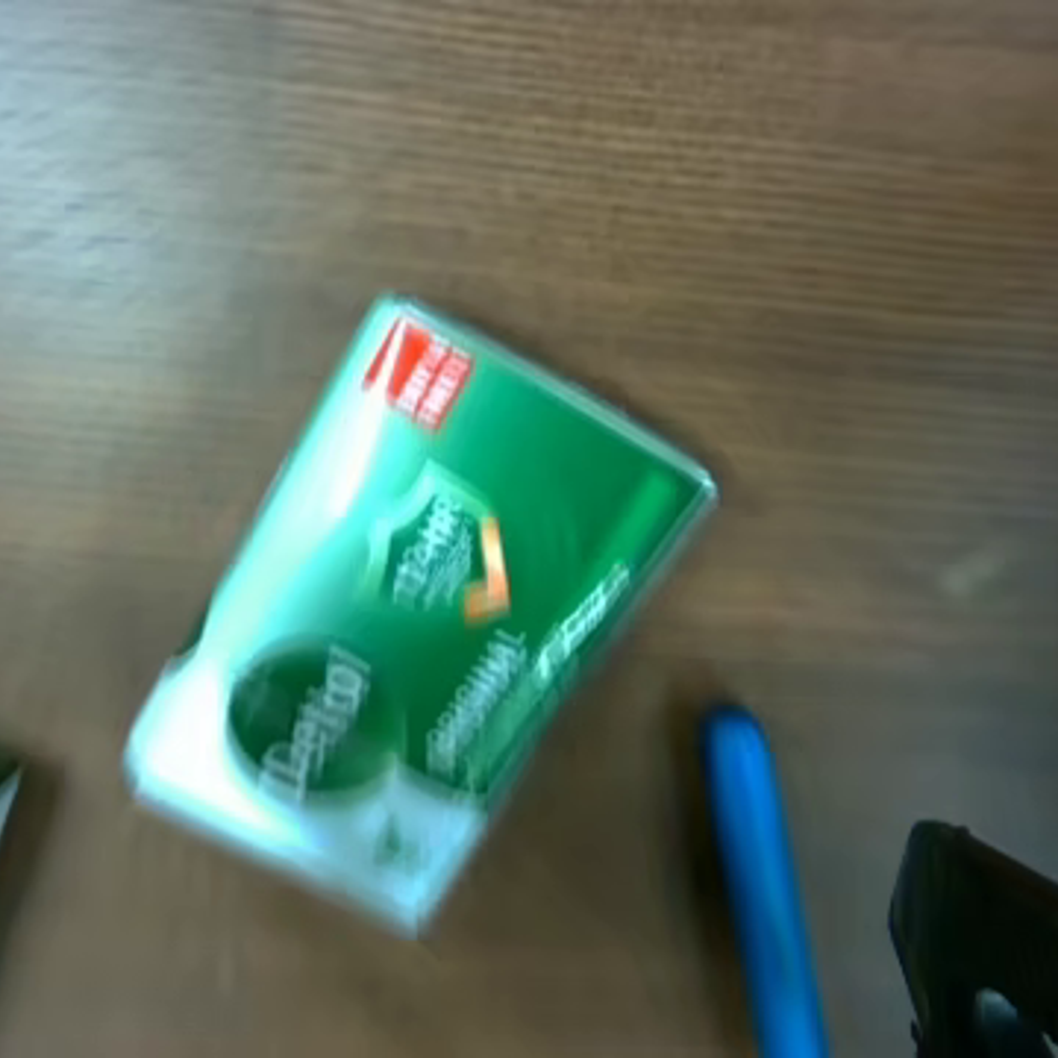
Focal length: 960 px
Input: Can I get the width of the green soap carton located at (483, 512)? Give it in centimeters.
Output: Looks like 5.3 cm.
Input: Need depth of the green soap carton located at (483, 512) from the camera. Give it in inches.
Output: Roughly 5.4 in.
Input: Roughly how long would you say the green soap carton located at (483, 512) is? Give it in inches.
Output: Roughly 3.4 in at its longest.
